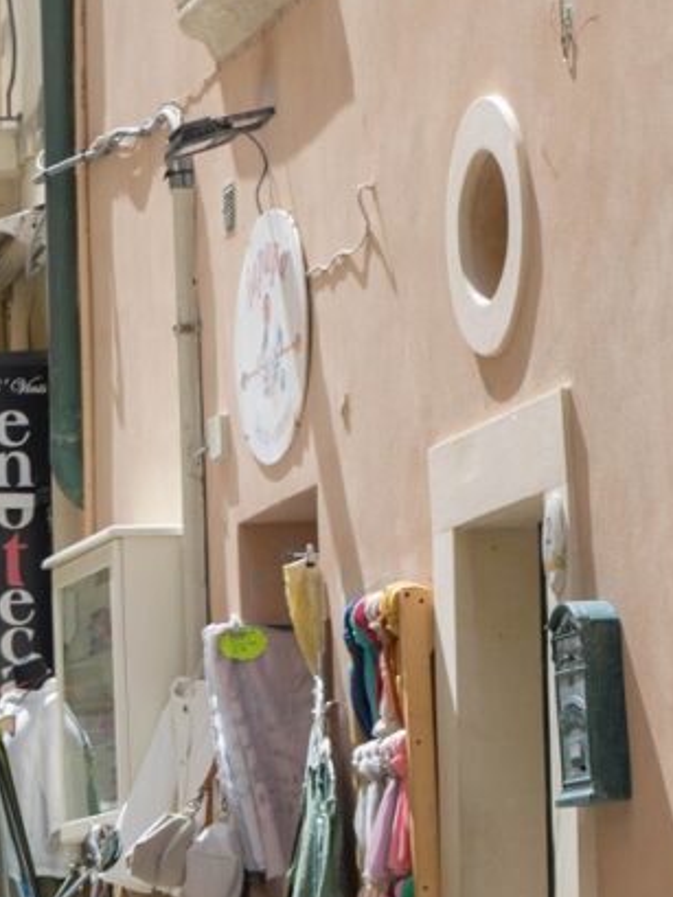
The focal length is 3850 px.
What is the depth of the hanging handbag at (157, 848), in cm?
1196.9
